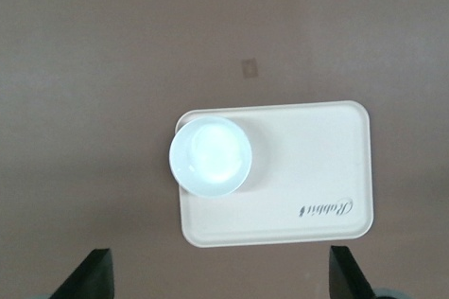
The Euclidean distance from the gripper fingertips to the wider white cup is 406 millimeters.
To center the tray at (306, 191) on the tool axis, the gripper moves 107 millimeters to the right and 96 millimeters down.
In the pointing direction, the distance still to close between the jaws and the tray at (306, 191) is 418 millimeters.
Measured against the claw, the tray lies right.
